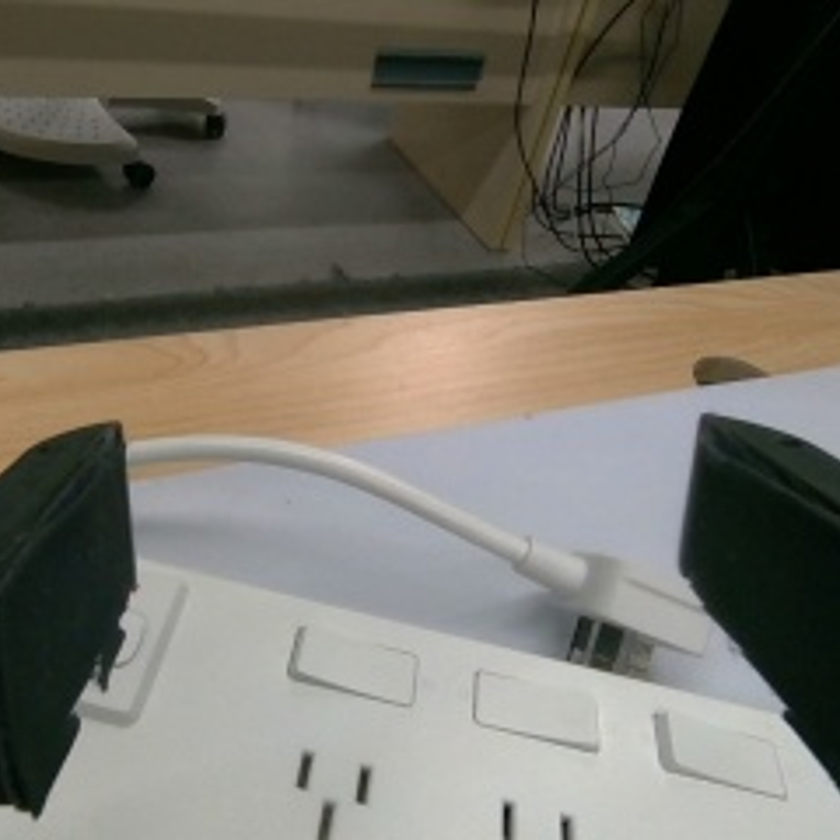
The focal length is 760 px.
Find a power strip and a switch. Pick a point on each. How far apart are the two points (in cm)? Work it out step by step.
Power strip: at (309, 722), depth ≈ 16.8 cm
Switch: at (547, 712), depth ≈ 17.7 cm
Offset across the image ≈ 5.6 cm
Depth offset = 17.7 - 16.8 = 0.9 cm
Straight-line distance = √(offset across the image² + depth offset²) = √(5.6² + 0.9²) = 5.7 cm
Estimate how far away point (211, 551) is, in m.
0.228
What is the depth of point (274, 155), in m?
1.865
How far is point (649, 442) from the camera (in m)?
0.296
